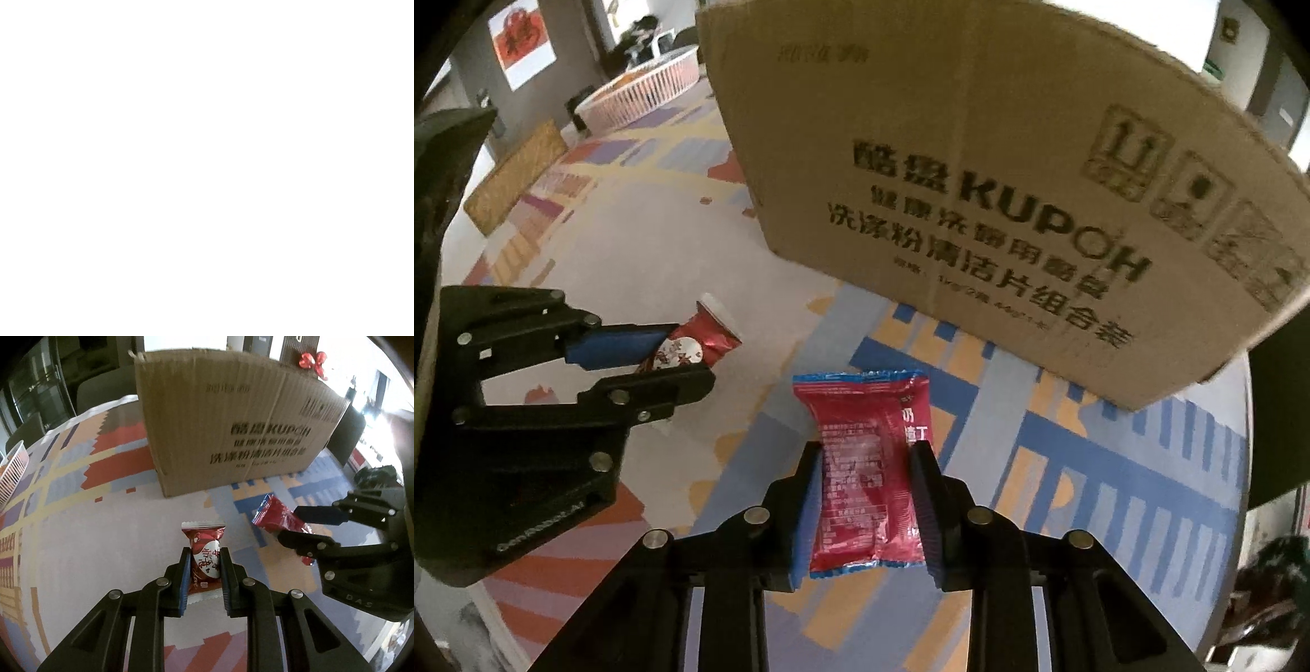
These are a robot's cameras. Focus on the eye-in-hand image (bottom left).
Of the cardboard box at x=233, y=434 and the spot at x=159, y=492, the one nearer the lens is the cardboard box at x=233, y=434.
A string stretched from the spot at x=76, y=459 to the heart-printed candy pack at x=205, y=558 would measure 0.31 meters.
The distance from the camera to the spot at x=237, y=415 is 0.11 meters.
Looking through the camera, the heart-printed candy pack at x=205, y=558 is about 0.11 meters away.
The spot at x=293, y=577 sits 0.14 meters from the camera.
The spot at x=213, y=616 is at a depth of 0.13 meters.
The distance between the lens and the spot at x=90, y=559 is 0.14 meters.
Between the spot at x=186, y=580 and the spot at x=76, y=459, the one lying at greater depth is the spot at x=76, y=459.
